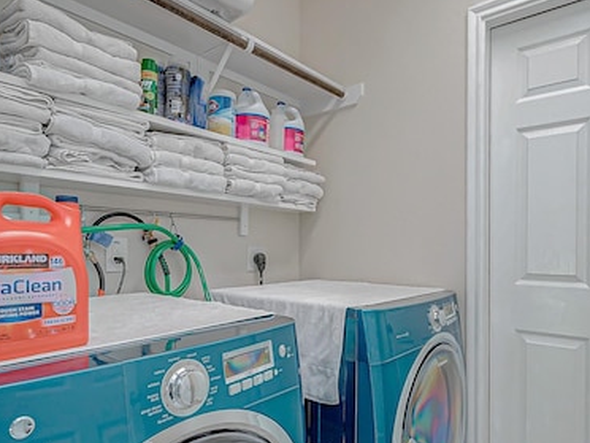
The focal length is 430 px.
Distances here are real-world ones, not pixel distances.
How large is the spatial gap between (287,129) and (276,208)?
38 centimetres

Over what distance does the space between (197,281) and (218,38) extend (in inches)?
38.1

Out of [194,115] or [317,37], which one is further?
[317,37]

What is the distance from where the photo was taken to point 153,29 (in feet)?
5.38

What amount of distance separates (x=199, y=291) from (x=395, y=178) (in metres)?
1.03

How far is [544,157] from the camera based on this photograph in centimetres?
163

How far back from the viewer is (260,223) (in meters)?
2.16

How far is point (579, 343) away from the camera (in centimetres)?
153

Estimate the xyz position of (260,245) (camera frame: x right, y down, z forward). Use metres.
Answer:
(-0.16, 0.12, 2.15)

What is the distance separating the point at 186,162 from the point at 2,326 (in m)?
0.92

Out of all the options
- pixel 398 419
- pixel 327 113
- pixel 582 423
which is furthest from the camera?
pixel 327 113

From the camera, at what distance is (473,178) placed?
68.0 inches

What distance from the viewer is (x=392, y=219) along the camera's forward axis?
1.99 m

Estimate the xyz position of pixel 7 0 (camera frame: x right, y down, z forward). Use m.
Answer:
(-0.87, -0.66, 1.39)

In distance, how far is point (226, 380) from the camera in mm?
818

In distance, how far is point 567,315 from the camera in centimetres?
156

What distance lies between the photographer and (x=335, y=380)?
127 cm

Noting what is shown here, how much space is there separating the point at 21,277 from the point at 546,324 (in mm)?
1717

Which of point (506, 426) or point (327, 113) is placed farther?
point (327, 113)

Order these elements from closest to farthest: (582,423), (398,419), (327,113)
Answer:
(398,419) → (582,423) → (327,113)

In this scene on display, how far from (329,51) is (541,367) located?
1815mm

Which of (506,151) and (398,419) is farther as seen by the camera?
(506,151)

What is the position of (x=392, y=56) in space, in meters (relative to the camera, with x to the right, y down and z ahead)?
(0.47, -0.78, 2.03)
